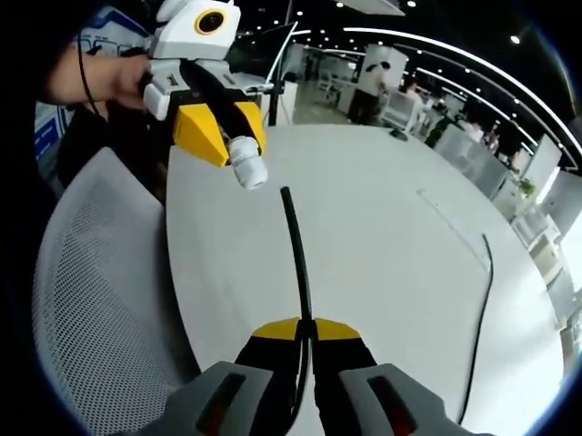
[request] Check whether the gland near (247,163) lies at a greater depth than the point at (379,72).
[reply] Nope.
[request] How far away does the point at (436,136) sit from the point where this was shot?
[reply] 181.8 centimetres.
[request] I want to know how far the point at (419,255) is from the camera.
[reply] 29.8 centimetres.
